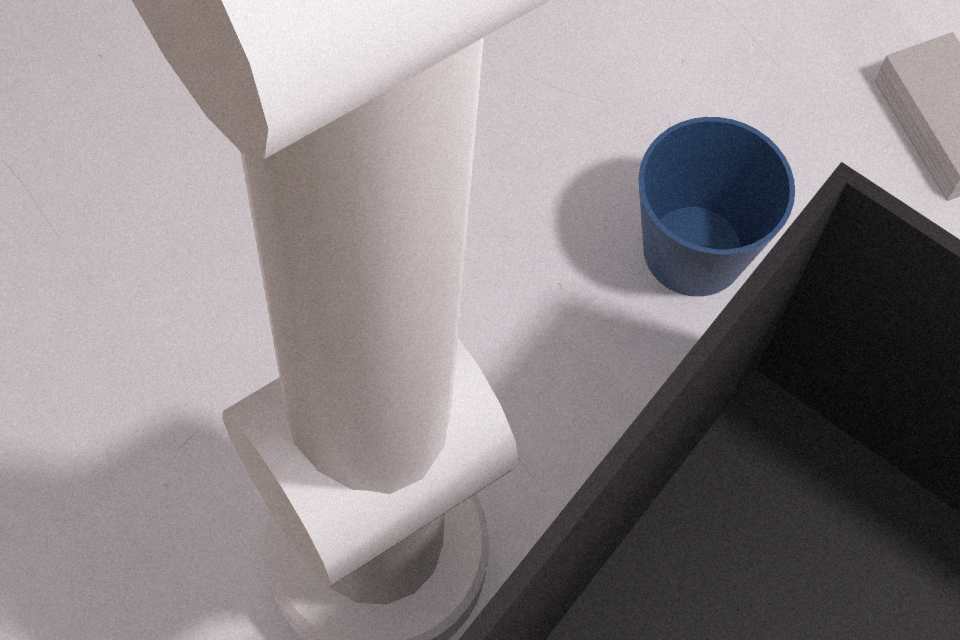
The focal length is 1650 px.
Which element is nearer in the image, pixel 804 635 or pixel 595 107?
pixel 804 635

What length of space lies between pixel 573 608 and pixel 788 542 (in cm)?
12.4

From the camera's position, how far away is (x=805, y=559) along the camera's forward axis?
2.941 feet

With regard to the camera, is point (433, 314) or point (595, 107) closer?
point (433, 314)

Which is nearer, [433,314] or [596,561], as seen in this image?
[433,314]

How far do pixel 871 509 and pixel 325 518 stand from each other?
1.198ft

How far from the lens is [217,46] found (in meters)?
0.35

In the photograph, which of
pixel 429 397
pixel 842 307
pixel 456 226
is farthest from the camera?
pixel 842 307

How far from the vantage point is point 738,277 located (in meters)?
0.97

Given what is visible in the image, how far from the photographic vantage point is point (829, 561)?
896 millimetres

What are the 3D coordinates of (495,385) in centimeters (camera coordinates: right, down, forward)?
(0.9, 3.7, 93.5)

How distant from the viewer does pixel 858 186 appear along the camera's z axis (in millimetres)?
744

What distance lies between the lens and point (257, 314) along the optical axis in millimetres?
948

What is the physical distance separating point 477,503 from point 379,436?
10.20 inches

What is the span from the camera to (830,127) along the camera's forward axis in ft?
3.33

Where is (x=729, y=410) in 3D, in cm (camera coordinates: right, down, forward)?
(14.0, 5.1, 93.1)

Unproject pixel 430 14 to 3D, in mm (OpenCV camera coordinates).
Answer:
(-11, -66, 357)

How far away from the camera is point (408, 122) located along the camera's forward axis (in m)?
0.42

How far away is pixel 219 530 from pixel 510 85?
1.076ft

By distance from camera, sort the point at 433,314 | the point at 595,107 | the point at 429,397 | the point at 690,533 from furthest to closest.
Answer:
the point at 595,107 > the point at 690,533 > the point at 429,397 > the point at 433,314

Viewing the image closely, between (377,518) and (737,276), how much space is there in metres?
0.34

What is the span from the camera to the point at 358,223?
45.9cm

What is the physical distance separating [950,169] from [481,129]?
0.28 m
